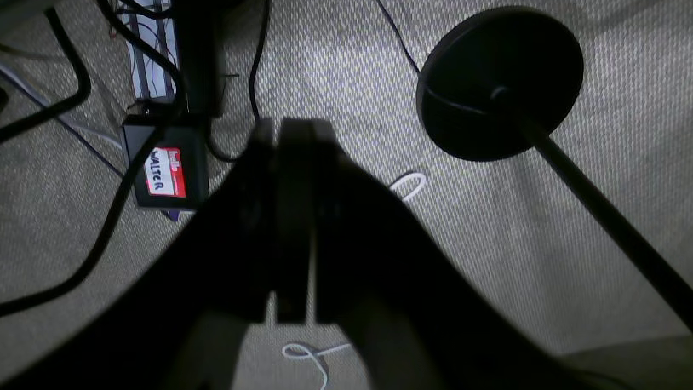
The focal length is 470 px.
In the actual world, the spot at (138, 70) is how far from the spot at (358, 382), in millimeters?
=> Somewhere around 817mm.
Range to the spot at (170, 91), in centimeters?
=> 55.6cm, roughly.
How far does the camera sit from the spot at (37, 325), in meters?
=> 0.846m.
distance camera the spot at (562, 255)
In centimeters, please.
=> Around 87.5cm.
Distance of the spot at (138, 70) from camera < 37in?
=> Yes.
